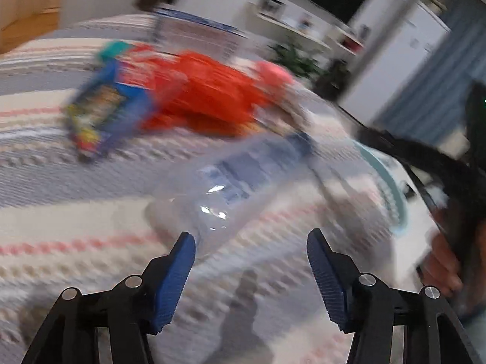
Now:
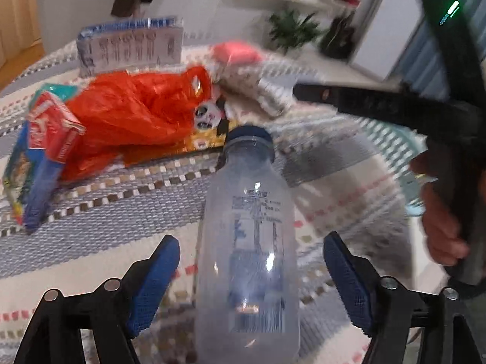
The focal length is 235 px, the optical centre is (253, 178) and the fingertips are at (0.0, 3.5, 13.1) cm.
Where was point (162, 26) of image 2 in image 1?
[226, 30]
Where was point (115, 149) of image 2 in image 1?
[187, 114]
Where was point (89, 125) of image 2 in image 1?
[189, 85]
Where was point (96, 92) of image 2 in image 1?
[197, 62]
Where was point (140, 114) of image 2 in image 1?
[232, 93]
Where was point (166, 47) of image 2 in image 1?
[225, 52]
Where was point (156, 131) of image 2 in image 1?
[237, 111]
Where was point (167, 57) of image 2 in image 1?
[223, 60]
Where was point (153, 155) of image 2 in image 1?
[216, 130]
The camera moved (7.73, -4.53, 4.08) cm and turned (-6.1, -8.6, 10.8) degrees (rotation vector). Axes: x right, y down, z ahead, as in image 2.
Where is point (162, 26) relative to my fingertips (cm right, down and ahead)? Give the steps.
Match in image 1: (226, 30)
Lens distortion: too large to triangulate
Estimated depth ≈ 22.3 cm
Right of the camera ≈ -11.0 cm
Down from the camera ≈ -18.3 cm
From the fingertips = (right, down, depth) − fingertips = (-11.0, -18.3, 22.3) − (0.0, 3.5, 13.1) = (-11.0, -21.8, 9.2) cm
Would closing now pinch that exact spot? no
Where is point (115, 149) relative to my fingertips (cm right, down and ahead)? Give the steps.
Match in image 1: (187, 114)
Lens distortion: too large to triangulate
Estimated depth ≈ 17.4 cm
Right of the camera ≈ -11.8 cm
Down from the camera ≈ -2.5 cm
From the fingertips = (right, down, depth) − fingertips = (-11.8, -2.5, 17.4) − (0.0, 3.5, 13.1) = (-11.8, -6.0, 4.3) cm
Would closing now pinch that exact spot? no
